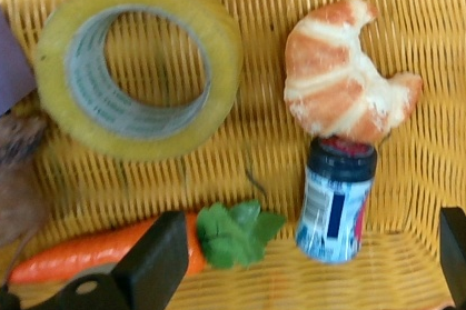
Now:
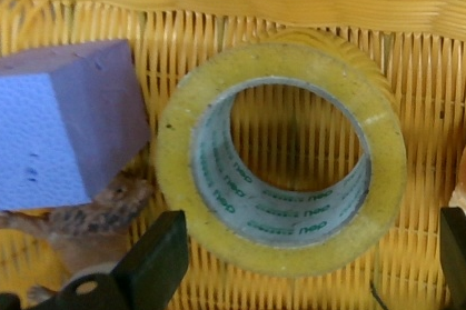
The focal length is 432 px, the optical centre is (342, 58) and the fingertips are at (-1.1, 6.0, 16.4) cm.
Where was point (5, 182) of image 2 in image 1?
out of view
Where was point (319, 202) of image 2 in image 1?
[186, 108]
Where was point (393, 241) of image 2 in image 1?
[255, 133]
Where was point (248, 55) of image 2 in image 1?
out of view
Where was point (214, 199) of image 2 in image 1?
[94, 112]
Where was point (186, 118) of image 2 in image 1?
[56, 49]
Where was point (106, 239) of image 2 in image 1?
[11, 171]
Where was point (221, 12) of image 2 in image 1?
out of view
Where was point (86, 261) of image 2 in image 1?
out of view
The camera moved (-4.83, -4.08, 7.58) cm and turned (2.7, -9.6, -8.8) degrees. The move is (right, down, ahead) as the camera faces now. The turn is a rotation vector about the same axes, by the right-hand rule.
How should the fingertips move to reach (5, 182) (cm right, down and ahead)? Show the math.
In image 1: out of view, so can't triangulate
Depth by eye ≈ 18.1 cm
Right of the camera ≈ -14.3 cm
Down from the camera ≈ 5.3 cm
From the fingertips = (right, down, depth) - fingertips = (-14.3, 5.3, 18.1) - (-1.1, 6.0, 16.4) = (-13.2, -0.7, 1.7) cm
Would closing now pinch that exact spot? no
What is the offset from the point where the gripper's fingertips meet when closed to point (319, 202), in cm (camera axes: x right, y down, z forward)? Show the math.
In image 1: (186, 108)
Lens distortion: small
With the camera's turn undone = (186, 108) rotated by (-2.7, 9.6, 8.8) degrees = (256, 108)
Shift in y = 108 - 202 = -94 px
Pixels from centre = 108 - 58 = 50 px
Depth = (focal length · move down - pixels from centre · move ahead) / shift = (432 · (-4.08) - 50 · 7.58) / (-94) = (-1762.56 - 379) / (-94) = -2141.56 / (-94) = 22.8 cm
Right of the camera = (x - centre x) · depth / focal length = (319 - 342) · 22.8 / 432 = -1.2 cm
Down from the camera = (y - centre y) · depth / focal length = (202 - 58) · 22.8 / 432 = 7.6 cm
From the fingertips = (right, down, depth) - fingertips = (-1.2, 7.6, 22.8) - (-1.1, 6.0, 16.4) = (-0.1, 1.6, 6.4) cm
Would closing now pinch that exact spot? no
